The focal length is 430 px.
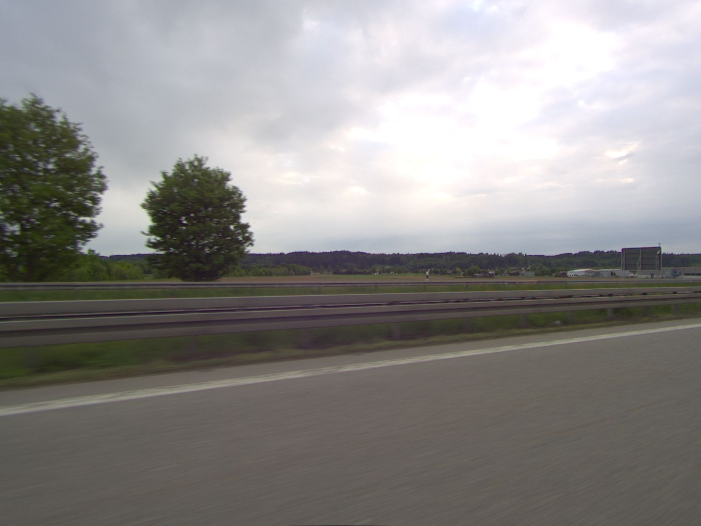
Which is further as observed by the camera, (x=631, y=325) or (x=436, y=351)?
(x=631, y=325)

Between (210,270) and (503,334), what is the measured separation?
850 inches

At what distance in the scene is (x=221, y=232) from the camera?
92.5 feet

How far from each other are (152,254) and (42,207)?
22.1 ft

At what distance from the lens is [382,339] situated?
8272mm

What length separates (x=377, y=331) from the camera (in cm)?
888

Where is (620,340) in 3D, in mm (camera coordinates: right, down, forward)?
(5536, 1535, 8951)

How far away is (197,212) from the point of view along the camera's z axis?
25.7 meters

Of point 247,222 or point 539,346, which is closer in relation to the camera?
point 539,346

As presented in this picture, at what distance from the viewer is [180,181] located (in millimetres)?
25686

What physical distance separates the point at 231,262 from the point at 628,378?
24434mm

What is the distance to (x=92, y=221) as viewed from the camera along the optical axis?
24.9 m

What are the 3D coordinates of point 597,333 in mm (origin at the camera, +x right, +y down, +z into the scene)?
(5630, 1541, 9931)

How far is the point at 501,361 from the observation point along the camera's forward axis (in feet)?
22.1

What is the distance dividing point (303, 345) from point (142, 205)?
22.6 meters

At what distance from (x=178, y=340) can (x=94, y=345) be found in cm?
131

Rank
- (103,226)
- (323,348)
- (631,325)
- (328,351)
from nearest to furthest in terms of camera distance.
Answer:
(328,351)
(323,348)
(631,325)
(103,226)

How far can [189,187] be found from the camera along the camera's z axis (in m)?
25.5

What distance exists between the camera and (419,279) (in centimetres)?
2878

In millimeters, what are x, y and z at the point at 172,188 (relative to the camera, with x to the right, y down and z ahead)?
(-10261, -4151, 24754)

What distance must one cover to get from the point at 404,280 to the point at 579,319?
1626 cm

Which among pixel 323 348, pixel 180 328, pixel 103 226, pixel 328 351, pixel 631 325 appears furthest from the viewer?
pixel 103 226
